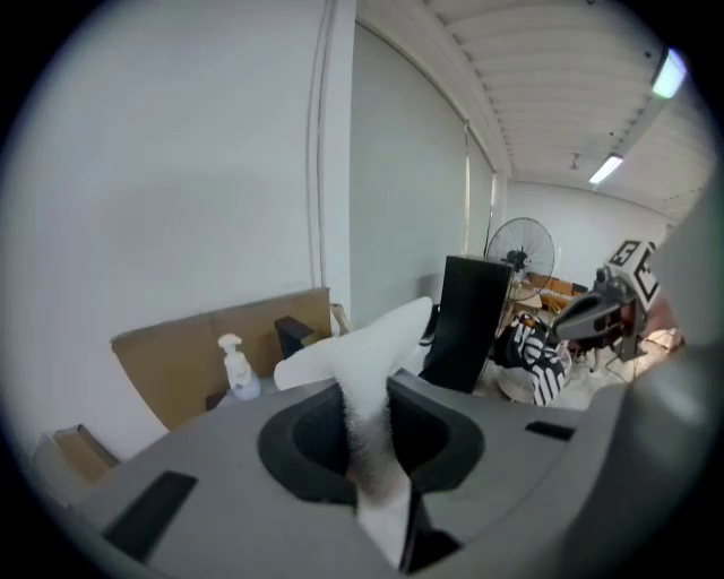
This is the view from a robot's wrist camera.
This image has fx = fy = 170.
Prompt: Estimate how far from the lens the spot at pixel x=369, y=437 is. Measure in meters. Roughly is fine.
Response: 0.09 m

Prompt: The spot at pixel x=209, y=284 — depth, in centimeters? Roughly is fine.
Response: 31 cm

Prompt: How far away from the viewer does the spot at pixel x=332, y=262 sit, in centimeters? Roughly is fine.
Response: 51 cm

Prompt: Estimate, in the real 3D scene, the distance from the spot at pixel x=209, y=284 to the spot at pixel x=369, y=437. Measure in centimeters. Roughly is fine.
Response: 44 cm

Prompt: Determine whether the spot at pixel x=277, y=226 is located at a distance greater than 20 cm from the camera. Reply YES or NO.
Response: YES

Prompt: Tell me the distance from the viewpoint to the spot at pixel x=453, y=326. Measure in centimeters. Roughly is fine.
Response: 111 cm

